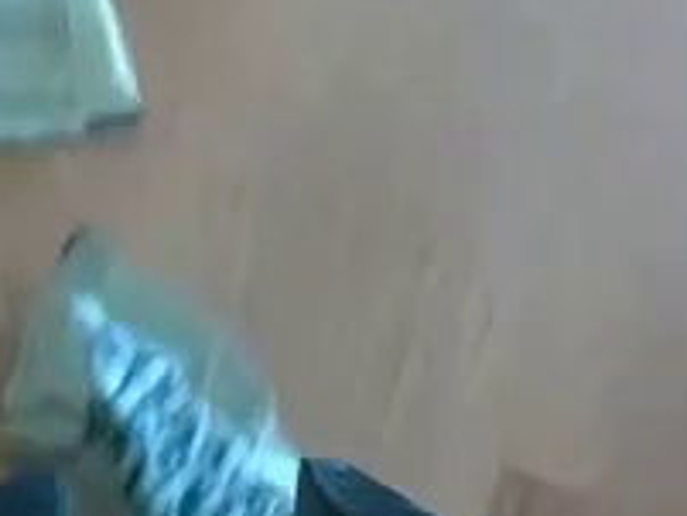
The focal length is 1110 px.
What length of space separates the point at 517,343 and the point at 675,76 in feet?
0.175

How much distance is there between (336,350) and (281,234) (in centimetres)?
1.6

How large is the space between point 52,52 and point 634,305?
0.262 feet

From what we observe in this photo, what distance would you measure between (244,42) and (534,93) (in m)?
0.041

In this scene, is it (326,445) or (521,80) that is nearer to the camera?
(326,445)

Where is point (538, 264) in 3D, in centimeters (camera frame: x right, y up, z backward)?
(2.4, -0.1, -15.0)

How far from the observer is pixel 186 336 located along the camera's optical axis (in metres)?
0.121

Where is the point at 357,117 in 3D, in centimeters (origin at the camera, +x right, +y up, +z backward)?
(0.1, 1.8, -15.0)

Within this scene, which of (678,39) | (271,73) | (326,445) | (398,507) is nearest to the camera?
(398,507)

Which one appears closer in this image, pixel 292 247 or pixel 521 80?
pixel 292 247

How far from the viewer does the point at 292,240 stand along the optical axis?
5.43 inches

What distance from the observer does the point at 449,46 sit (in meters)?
0.161

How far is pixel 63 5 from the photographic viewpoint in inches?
5.34

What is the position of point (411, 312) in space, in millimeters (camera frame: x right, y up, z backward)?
(8, -7, -139)

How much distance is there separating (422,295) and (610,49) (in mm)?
53

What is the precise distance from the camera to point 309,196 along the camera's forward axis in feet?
0.465

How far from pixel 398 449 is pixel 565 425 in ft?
0.072

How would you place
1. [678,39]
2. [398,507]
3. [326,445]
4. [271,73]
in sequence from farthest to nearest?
1. [678,39]
2. [271,73]
3. [326,445]
4. [398,507]

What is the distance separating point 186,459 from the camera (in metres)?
0.109

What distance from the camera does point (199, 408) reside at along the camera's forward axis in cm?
11.4

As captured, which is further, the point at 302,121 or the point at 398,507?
the point at 302,121

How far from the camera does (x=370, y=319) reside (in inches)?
5.39

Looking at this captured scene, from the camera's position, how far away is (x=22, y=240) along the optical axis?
4.91 inches
